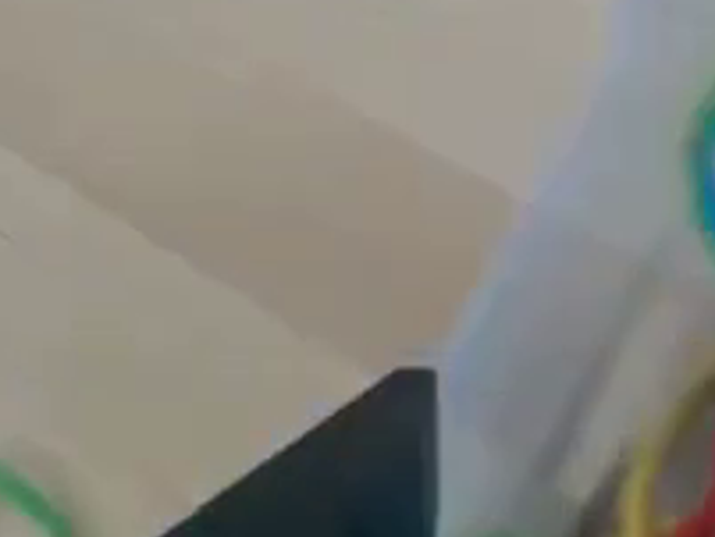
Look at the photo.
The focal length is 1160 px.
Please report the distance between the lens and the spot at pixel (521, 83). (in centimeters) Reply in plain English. That's 23.1 centimeters.
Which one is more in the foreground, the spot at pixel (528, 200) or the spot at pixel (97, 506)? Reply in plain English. The spot at pixel (528, 200) sits closer.
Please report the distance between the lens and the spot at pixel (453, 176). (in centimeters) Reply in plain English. Looks like 23.8 centimeters.
